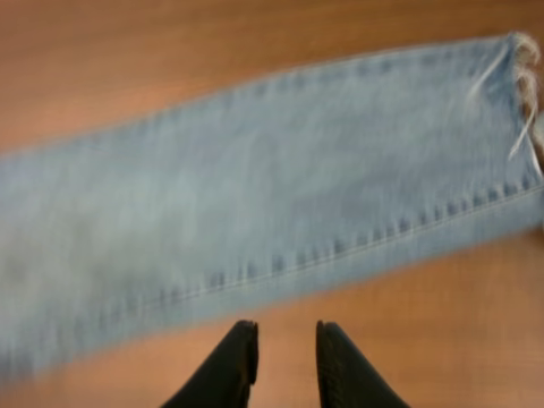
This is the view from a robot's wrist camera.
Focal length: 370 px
[INFO] deeper object, the spot at (287,215) vs the spot at (66,100): The spot at (66,100).
[INFO] deeper object, the spot at (524,337) vs the spot at (145,115): The spot at (145,115).
[INFO] camera range to the spot at (458,271): 238 millimetres.
[INFO] distance from the spot at (66,100) to the spot at (458,271): 332 millimetres.
